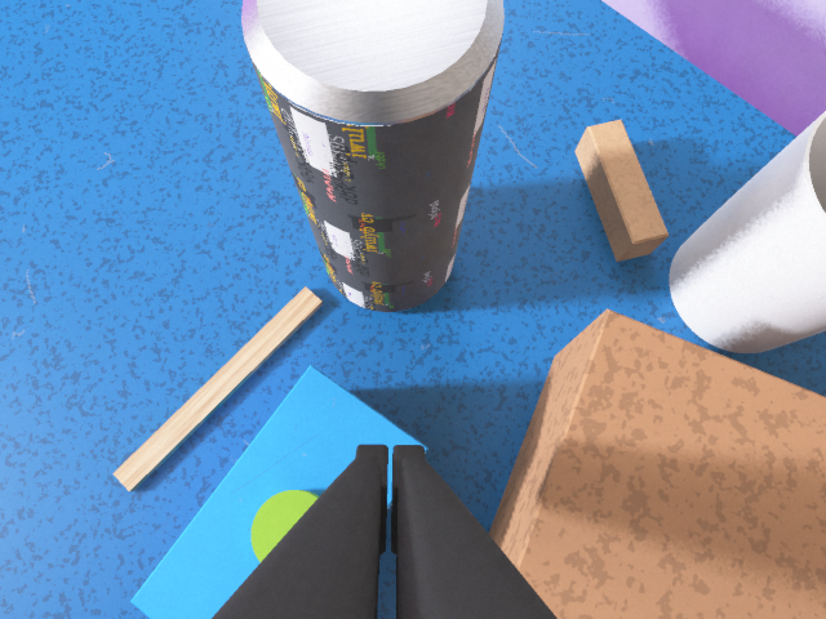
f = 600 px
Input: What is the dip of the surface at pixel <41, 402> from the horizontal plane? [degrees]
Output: 0
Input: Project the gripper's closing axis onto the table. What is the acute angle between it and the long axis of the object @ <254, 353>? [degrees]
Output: 48
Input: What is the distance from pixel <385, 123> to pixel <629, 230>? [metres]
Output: 0.145
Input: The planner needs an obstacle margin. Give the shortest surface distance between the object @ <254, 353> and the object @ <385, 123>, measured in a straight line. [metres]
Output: 0.008
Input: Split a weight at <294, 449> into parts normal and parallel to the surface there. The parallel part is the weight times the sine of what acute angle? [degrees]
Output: 0
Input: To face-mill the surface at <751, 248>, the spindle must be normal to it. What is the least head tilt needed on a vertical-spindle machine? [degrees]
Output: 90
